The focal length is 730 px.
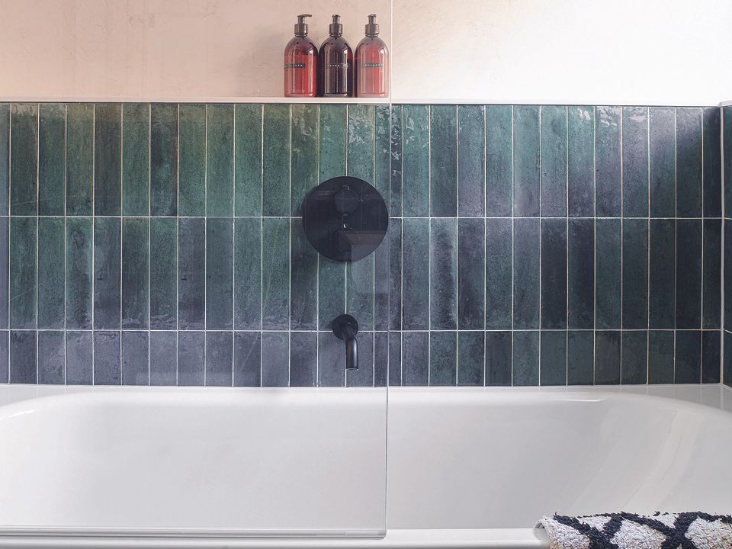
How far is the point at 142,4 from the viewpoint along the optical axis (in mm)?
1381

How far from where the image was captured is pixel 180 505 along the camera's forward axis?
141 cm

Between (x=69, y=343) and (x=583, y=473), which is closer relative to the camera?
(x=69, y=343)

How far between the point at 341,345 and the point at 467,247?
0.86 m

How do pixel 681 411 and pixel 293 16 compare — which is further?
pixel 681 411

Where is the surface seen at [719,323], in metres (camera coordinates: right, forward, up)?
(1.09, 2.33, -0.15)

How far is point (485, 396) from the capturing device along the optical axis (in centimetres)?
217

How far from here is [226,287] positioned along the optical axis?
1434 millimetres

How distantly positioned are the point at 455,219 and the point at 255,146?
0.94 metres

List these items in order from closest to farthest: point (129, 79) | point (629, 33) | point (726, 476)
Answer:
point (129, 79) < point (726, 476) < point (629, 33)

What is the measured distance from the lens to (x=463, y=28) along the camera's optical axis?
2.28 m

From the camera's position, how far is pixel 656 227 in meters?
2.29

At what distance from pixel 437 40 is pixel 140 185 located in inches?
48.6

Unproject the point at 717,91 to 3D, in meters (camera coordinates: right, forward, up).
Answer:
(1.11, 2.38, 0.58)

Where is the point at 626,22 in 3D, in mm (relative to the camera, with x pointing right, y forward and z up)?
(815, 2338, 791)

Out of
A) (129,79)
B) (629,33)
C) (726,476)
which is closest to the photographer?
(129,79)

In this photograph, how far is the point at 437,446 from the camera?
2069 millimetres

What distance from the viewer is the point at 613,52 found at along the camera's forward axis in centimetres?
234

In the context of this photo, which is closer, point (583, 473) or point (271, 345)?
point (271, 345)

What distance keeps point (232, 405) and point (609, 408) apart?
1.27m

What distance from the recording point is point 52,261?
1377 mm

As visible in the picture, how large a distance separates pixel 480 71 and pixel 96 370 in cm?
150

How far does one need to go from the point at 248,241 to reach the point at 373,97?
407 millimetres
